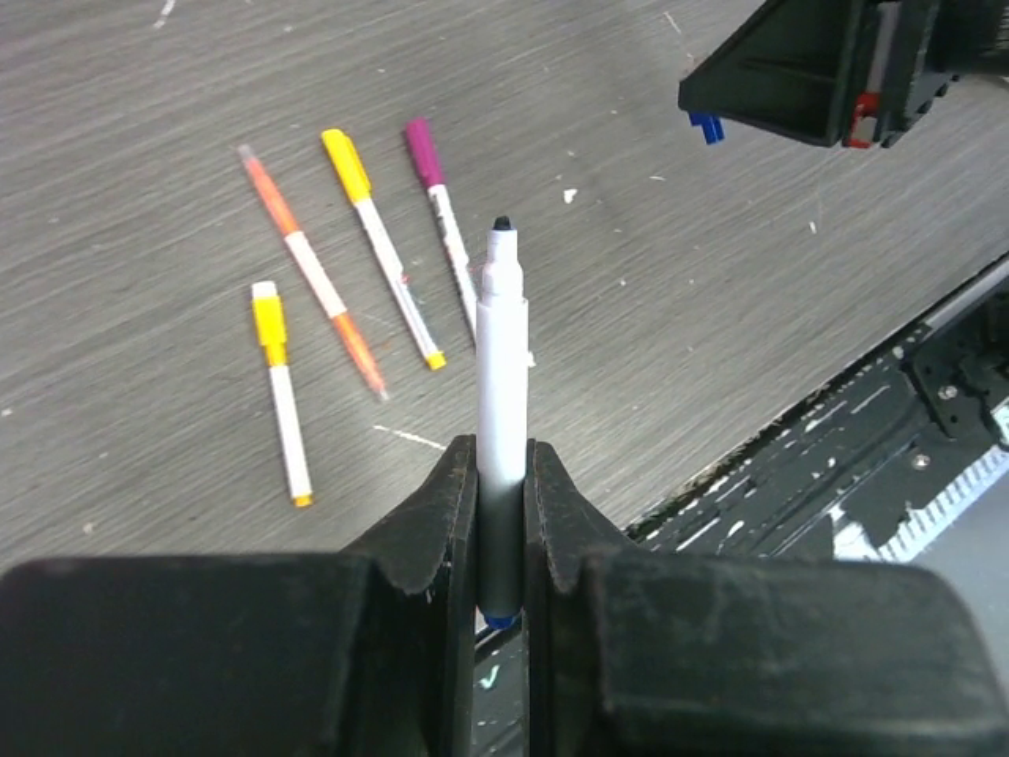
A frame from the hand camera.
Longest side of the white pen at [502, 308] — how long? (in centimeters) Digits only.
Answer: 7.6
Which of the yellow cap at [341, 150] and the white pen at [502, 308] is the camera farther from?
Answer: yellow cap
